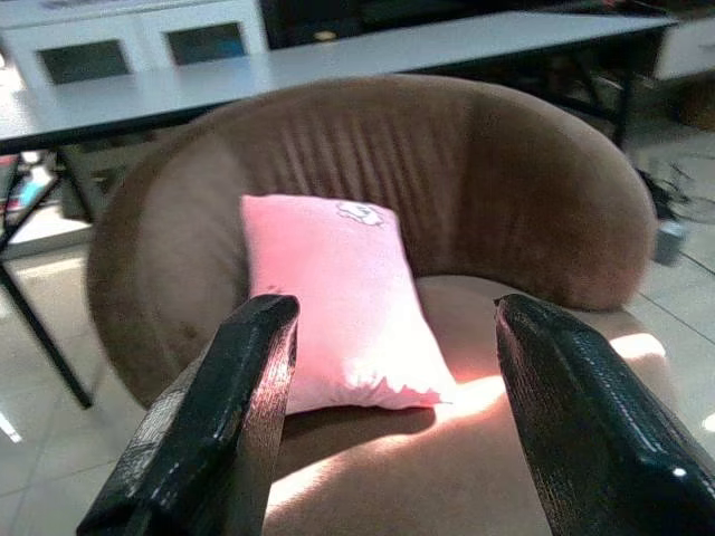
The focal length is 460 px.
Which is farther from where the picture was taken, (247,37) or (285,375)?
(247,37)

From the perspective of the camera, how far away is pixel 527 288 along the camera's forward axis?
834 mm

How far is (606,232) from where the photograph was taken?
2.329ft

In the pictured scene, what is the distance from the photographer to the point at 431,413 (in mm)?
590

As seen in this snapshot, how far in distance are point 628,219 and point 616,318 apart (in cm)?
17.1

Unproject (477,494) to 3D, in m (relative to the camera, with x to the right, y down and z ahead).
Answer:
(0.131, 0.259, 0.522)

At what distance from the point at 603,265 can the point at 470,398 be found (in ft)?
1.051

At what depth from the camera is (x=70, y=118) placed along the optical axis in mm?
929

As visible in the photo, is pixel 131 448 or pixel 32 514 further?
pixel 32 514

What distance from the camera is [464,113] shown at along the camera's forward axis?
0.837m

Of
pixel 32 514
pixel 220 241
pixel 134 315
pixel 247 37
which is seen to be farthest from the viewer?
pixel 247 37

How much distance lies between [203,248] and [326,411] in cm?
30.6

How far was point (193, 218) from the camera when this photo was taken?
0.695 m

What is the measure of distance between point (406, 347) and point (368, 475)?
0.516 ft

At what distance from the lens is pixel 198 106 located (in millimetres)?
889

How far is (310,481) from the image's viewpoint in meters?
0.545

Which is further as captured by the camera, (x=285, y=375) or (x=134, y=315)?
(x=134, y=315)

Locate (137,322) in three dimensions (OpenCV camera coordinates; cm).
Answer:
(-29.6, 6.9, 59.3)

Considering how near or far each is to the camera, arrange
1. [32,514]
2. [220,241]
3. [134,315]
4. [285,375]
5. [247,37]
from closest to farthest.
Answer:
[285,375] < [134,315] < [220,241] < [32,514] < [247,37]

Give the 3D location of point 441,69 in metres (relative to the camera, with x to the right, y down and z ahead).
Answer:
(0.166, -0.424, 0.963)

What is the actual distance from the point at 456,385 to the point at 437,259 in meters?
0.322

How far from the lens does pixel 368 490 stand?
20.83 inches

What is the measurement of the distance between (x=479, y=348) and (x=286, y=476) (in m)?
0.332
